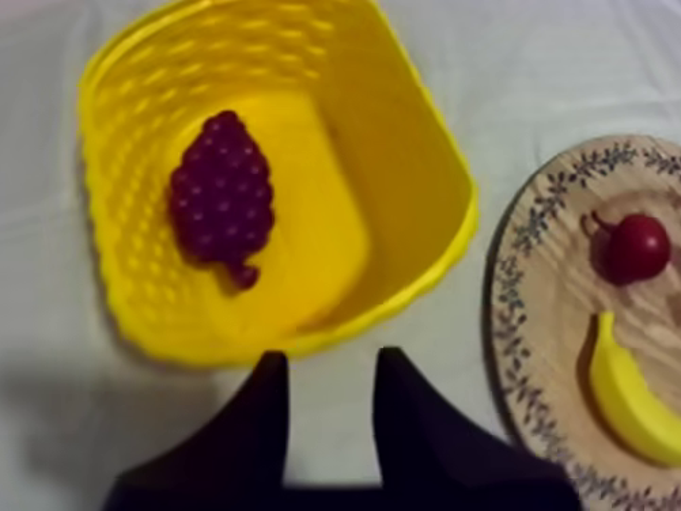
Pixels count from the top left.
(1) Tell me if the spot at 528,445 is nearer to the camera than 18 cm. Return a boolean.
Solution: false
(2) The spot at 437,127 from the spot at 619,355, distance? No need to be exact.
Solution: 20 cm
(3) Is there a banana in view? Return a boolean.
Solution: true
(4) Compute the norm of the vector from the small red fruit seen at 636,248 to the spot at 662,358. No need to be exact.
Solution: 10 cm
(5) Does the photo show a yellow basket? Return a boolean.
Solution: true
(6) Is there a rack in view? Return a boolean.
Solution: false
